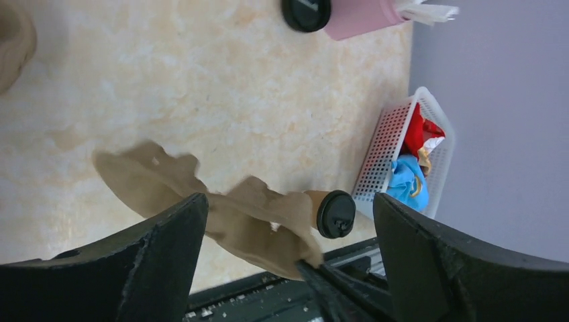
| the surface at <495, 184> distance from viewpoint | 73.2 cm |
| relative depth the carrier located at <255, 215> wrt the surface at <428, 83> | -65.0 cm |
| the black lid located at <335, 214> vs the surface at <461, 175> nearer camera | The black lid located at <335, 214> |
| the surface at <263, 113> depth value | 51.9 cm |
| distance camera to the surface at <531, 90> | 67.3 cm |
